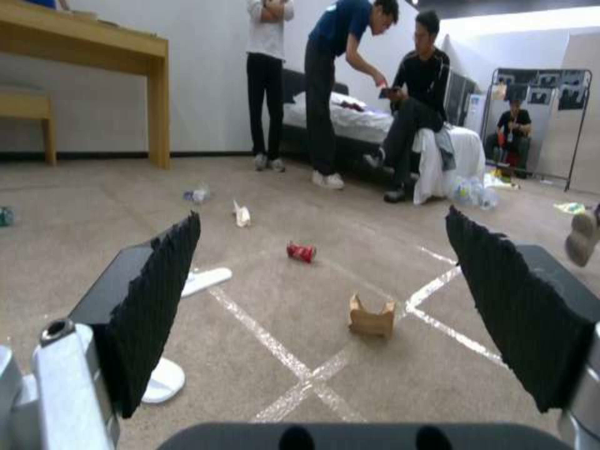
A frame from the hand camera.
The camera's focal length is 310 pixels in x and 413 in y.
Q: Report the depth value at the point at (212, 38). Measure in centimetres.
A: ~308.8 centimetres
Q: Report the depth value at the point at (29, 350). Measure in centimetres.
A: ~76.1 centimetres
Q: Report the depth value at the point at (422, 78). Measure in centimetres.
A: ~277.1 centimetres
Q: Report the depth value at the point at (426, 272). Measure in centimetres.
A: ~144.8 centimetres
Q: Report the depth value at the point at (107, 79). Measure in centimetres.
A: ~254.6 centimetres
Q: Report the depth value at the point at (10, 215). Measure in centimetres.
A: ~131.7 centimetres
